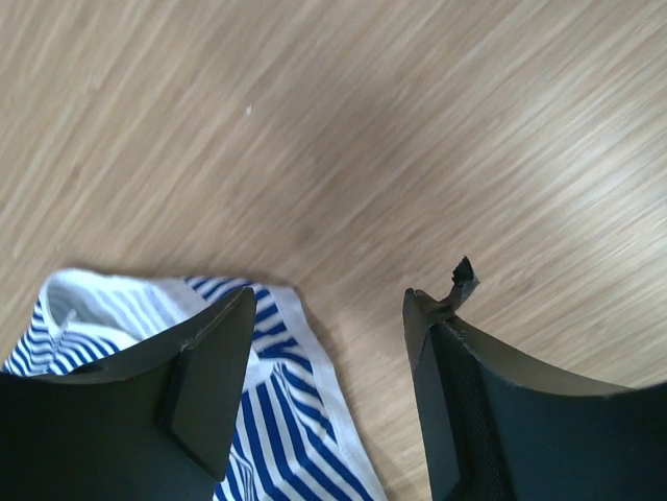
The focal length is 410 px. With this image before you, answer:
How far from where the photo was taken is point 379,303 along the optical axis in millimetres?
193

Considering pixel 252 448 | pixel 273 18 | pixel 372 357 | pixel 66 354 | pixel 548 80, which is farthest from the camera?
pixel 66 354

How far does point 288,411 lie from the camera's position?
0.714 feet

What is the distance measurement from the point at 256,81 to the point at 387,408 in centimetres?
16.9

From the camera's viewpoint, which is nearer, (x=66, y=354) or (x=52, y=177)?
(x=52, y=177)

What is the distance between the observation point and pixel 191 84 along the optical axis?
19.1cm

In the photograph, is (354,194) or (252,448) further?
(252,448)

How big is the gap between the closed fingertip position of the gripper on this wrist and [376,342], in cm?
6.1

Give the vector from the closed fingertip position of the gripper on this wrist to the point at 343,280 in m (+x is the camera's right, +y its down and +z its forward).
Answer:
(0.007, -0.004, 0.046)

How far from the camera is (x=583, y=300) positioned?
16.7cm

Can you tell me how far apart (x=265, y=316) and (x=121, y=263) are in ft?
0.306

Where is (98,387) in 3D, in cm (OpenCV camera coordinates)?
(-3.1, 1.8, 5.3)

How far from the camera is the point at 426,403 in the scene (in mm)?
115

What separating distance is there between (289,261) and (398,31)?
111 millimetres

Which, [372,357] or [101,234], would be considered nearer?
[372,357]

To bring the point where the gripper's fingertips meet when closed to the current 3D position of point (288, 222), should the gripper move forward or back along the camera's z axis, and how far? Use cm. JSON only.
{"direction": "forward", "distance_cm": 4.6}

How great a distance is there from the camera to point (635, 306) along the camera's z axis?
16.3 cm

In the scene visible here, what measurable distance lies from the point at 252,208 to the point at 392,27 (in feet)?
0.328

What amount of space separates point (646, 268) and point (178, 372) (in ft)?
0.566

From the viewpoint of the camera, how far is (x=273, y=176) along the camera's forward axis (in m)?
0.192

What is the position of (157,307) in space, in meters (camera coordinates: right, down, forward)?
(-0.099, 0.032, 0.226)

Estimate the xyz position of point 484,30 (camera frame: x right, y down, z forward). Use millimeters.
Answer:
(56, -83, 153)

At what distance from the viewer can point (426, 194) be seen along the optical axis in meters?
0.174

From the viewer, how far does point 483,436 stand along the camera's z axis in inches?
2.83

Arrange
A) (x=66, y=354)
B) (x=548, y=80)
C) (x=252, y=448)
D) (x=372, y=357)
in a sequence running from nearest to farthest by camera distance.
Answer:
(x=548, y=80)
(x=372, y=357)
(x=252, y=448)
(x=66, y=354)

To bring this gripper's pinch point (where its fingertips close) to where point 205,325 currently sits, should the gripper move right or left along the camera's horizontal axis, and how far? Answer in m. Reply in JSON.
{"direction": "left", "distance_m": 0.030}

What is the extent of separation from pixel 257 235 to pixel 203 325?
0.102 metres
